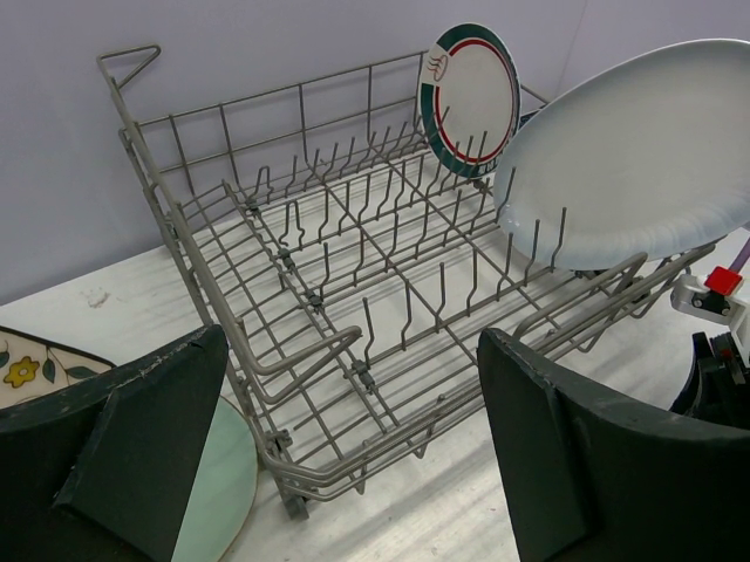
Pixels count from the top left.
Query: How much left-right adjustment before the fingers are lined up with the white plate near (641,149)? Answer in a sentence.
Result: Laterally, the white plate near (641,149) lies away from the gripper tips by 0.281 metres right.
